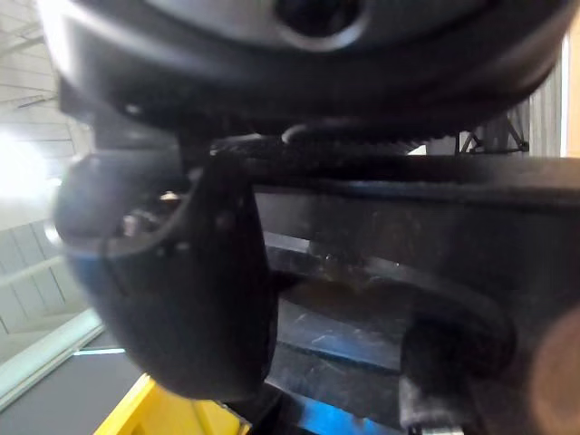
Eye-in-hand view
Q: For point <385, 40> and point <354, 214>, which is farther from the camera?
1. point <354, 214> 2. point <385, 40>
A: 1.
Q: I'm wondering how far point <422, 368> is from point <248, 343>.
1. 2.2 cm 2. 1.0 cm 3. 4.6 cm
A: 3.
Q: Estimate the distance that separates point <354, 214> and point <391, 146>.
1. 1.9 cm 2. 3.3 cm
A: 1.
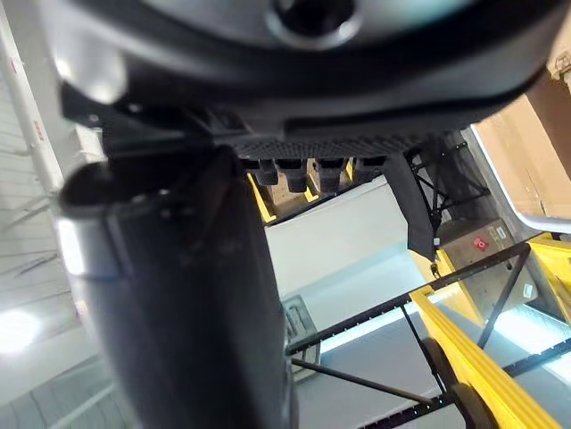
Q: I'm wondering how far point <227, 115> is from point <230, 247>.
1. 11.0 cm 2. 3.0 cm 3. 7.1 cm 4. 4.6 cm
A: 2.
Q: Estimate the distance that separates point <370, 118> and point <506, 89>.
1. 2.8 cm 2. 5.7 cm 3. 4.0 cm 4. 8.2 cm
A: 1.
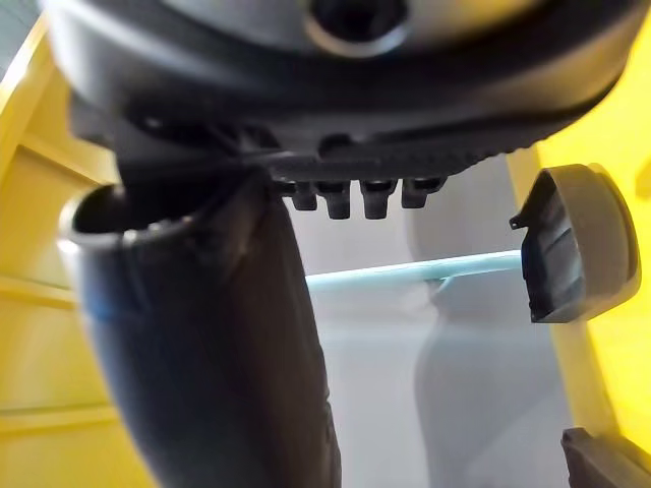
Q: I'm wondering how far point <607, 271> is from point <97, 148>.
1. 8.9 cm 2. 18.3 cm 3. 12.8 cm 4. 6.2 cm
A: 2.
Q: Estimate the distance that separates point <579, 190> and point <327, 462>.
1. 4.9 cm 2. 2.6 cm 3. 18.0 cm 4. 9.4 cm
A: 4.
